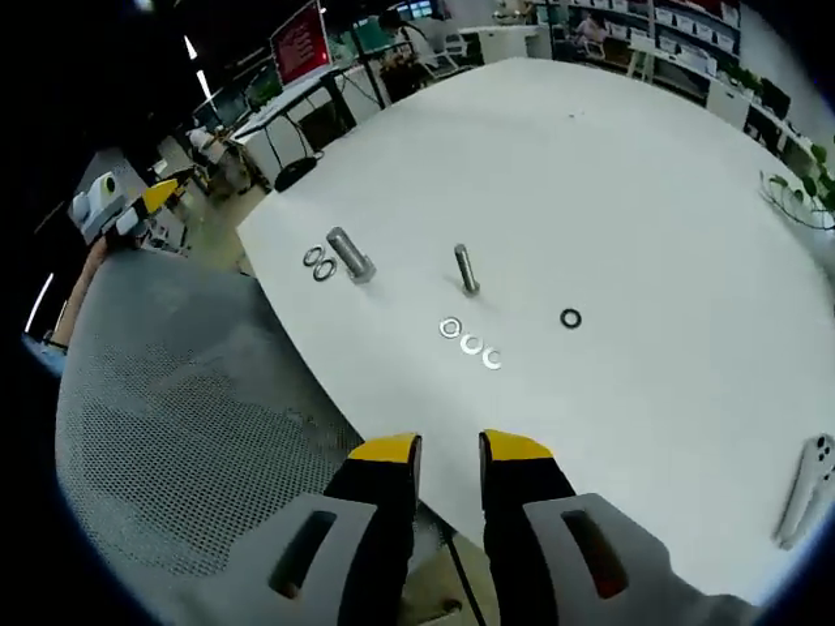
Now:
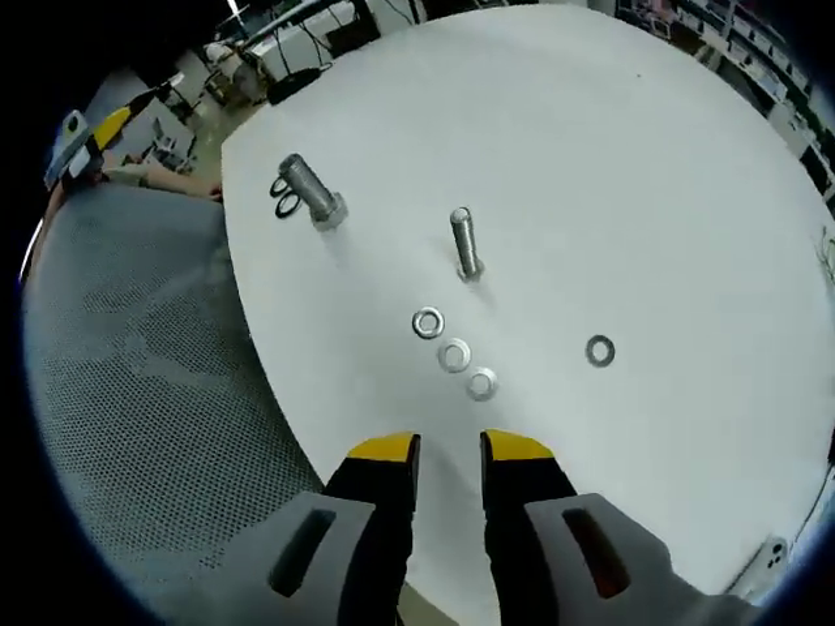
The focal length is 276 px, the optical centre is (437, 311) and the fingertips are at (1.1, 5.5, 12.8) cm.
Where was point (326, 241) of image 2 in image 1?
[364, 291]
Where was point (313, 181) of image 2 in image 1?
[351, 247]
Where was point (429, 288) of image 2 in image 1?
[446, 307]
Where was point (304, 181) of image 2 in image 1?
[347, 248]
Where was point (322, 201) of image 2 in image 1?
[358, 262]
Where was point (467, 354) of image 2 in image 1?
[481, 344]
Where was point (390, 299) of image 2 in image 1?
[418, 321]
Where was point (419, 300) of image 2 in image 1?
[440, 316]
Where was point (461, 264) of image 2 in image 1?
[464, 283]
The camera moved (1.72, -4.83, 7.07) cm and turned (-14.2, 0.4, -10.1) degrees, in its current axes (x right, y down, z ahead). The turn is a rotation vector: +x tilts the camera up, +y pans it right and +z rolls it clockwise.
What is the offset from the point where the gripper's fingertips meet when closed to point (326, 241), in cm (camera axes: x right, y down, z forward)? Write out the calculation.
Match in image 1: (364, 291)
Lens distortion: too large to triangulate
Depth ~ 19.5 cm
Right of the camera ~ -8.5 cm
Down from the camera ~ -5.3 cm
From the fingertips = (right, down, depth) - fingertips = (-8.5, -5.3, 19.5) - (1.1, 5.5, 12.8) = (-9.6, -10.8, 6.7) cm
Between the fingers? no
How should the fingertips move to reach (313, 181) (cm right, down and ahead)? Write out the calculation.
Match in image 1: (351, 247)
Lens distortion: too large to triangulate
Depth ~ 16.3 cm
Right of the camera ~ -8.6 cm
Down from the camera ~ -9.0 cm
From the fingertips = (right, down, depth) - fingertips = (-8.6, -9.0, 16.3) - (1.1, 5.5, 12.8) = (-9.7, -14.5, 3.5) cm
Between the fingers? no
